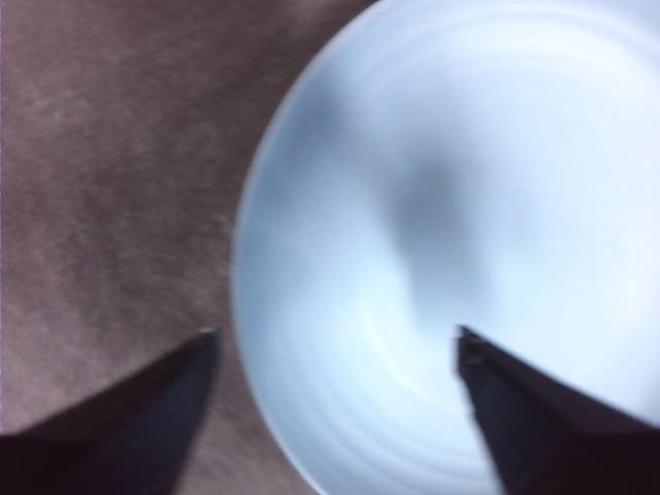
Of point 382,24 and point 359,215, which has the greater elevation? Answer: point 382,24
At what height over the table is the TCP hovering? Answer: 47 millimetres
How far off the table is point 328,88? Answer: 18 millimetres
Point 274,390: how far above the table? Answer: 19 millimetres
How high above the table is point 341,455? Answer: 17 millimetres
